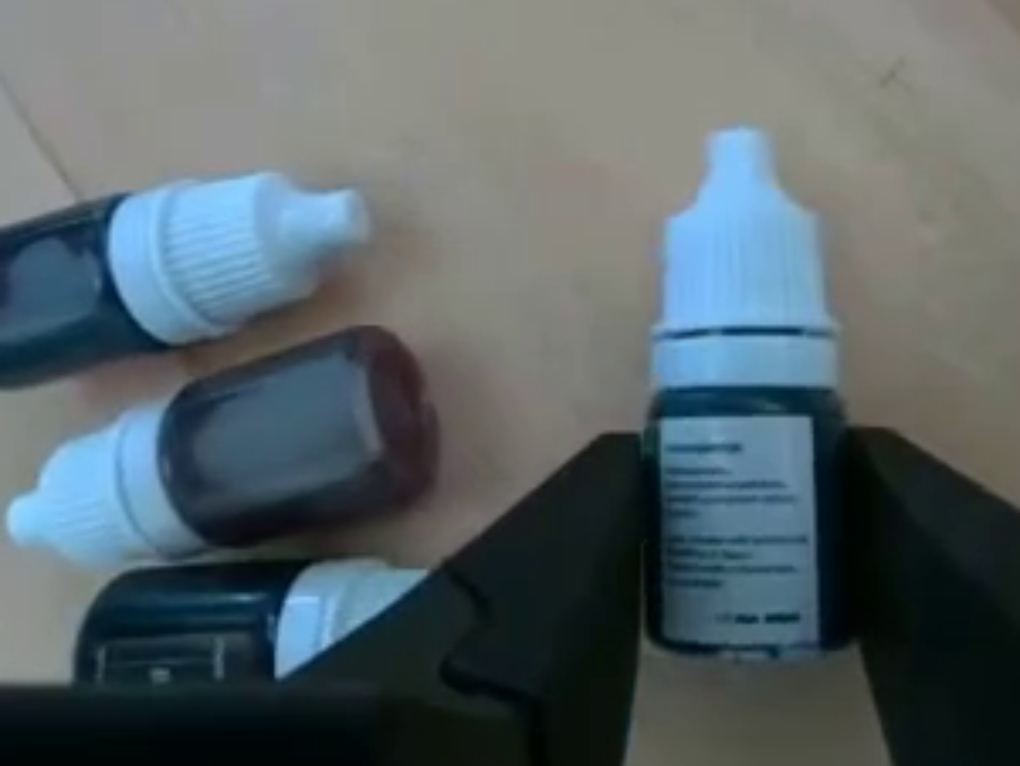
(1) If the gripper were lined up over the small dark dropper bottle seen at 747,540 but meant to reach the white cap seen at 225,245, which way should it shift in the image, left or right?
[A] right [B] left
Solution: [B]
(2) Suppose the white cap seen at 225,245 moved straight down the image without any sideways drift. Would it end up in the left half of the frame?
[A] yes [B] no
Solution: [A]
(3) If the photo is trimmed a little at a time from the top, which of the white cap seen at 225,245 or the small dark dropper bottle seen at 747,540 gets cut off first?
[A] the small dark dropper bottle [B] the white cap
Solution: [B]
(4) If the camera had to dodge the small dark dropper bottle seen at 747,540, which way should it dodge, left or right?
[A] left [B] right
Solution: [A]
